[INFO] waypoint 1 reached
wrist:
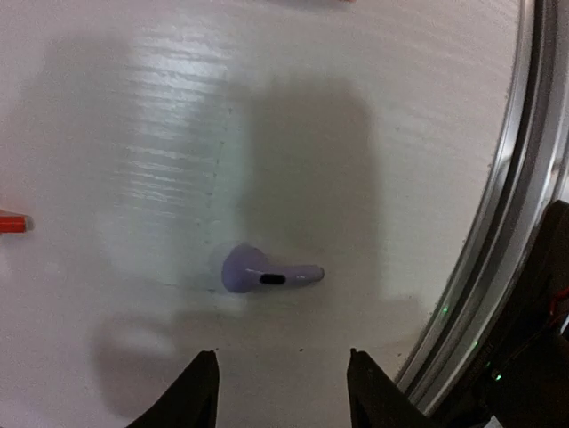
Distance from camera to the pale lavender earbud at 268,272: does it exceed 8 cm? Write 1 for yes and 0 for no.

1

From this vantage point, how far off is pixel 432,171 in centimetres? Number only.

9.5

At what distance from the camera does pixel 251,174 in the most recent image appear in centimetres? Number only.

8.8

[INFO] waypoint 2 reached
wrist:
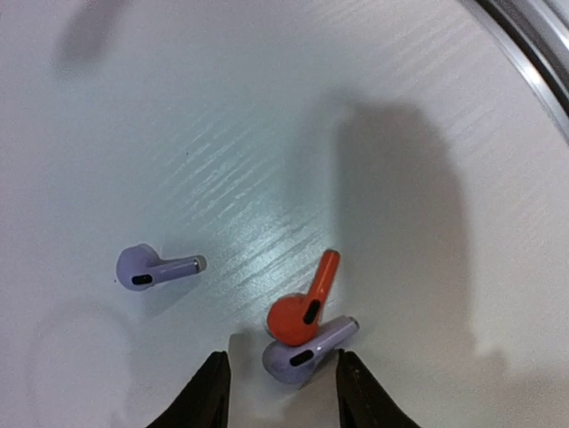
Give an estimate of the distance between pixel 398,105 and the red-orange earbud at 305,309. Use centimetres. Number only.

7.3

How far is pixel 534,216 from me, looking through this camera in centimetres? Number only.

8.4

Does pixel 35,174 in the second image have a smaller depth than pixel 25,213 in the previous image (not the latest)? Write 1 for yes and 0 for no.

0

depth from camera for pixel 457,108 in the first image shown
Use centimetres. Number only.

8.9

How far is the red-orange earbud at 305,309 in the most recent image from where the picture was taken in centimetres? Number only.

9.0

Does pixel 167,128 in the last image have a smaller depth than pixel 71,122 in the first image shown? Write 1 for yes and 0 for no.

0

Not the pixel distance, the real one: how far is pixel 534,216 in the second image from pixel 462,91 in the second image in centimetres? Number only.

5.2

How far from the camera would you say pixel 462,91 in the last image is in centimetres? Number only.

8.9

